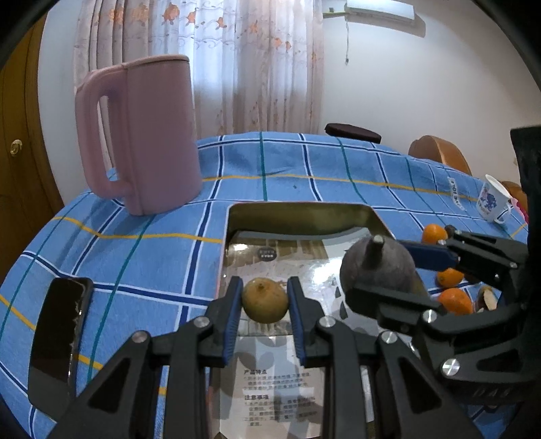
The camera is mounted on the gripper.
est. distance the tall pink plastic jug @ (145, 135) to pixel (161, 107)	4 cm
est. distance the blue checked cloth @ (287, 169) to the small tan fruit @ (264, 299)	28 cm
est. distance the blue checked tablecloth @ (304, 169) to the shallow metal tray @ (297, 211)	17 cm
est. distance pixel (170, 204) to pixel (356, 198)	28 cm
